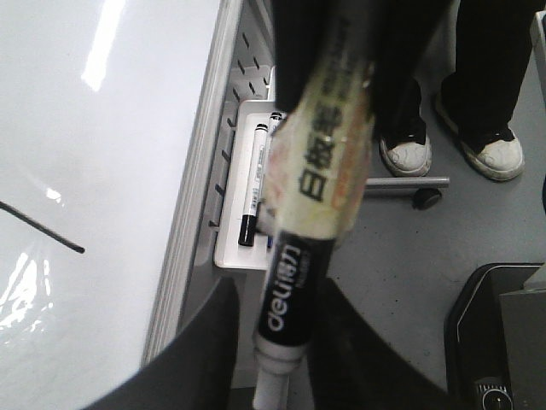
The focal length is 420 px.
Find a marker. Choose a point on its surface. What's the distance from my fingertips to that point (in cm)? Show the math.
Where the fingertips would meet: at (272, 307), depth ≈ 11.6 cm
Marker: at (249, 221), depth ≈ 43.9 cm
Ahead = object depth - fingertip depth = 43.9 - 11.6 = 32.3 cm
Right of the fingertips ≈ -2.5 cm
Down from the fingertips ≈ 0.2 cm
Total distance = √(ahead² + right² + down²) = √(32.3² + (-2.5)² + 0.2²) = 32.4 cm
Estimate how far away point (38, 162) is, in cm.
24.6
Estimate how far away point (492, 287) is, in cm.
84.9
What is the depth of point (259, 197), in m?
0.450
